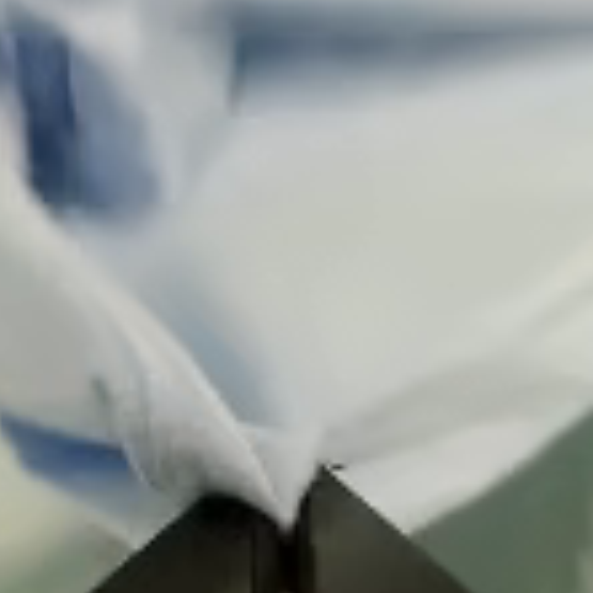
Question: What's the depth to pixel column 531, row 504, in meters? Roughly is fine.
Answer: 0.53

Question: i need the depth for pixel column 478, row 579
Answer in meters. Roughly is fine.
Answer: 0.51

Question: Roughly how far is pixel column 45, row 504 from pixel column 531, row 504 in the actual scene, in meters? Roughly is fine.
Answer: 0.21

